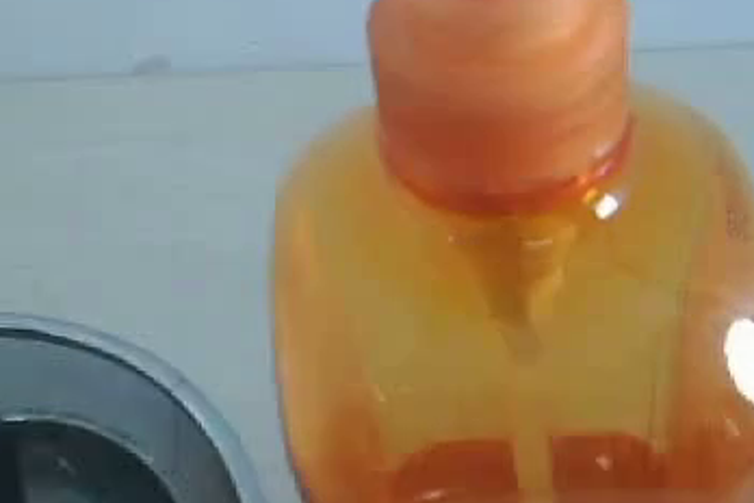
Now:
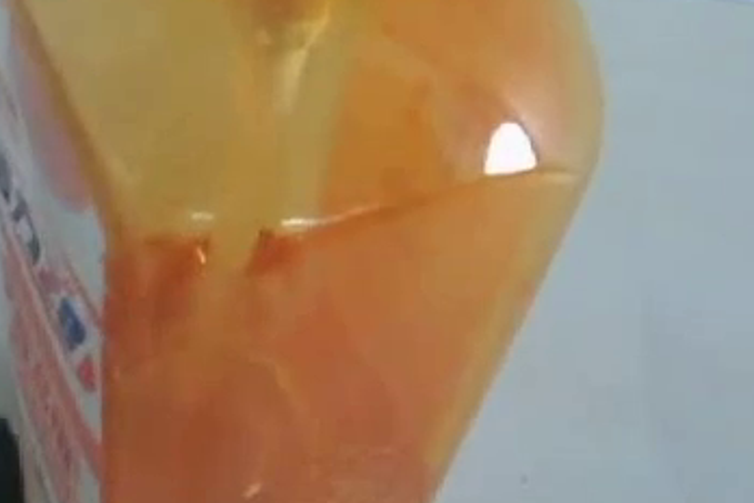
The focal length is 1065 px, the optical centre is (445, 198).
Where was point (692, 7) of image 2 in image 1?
out of view
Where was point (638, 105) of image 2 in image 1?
out of view
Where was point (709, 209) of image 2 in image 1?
out of view
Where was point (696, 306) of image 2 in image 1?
out of view
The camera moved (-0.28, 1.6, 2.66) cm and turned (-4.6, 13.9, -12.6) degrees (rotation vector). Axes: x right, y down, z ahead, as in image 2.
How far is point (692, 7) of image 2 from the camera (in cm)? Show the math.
Match in image 1: out of view, so can't triangulate
Depth ~ 54.0 cm
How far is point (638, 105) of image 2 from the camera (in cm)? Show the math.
Match in image 1: out of view, so can't triangulate
Depth ~ 47.3 cm
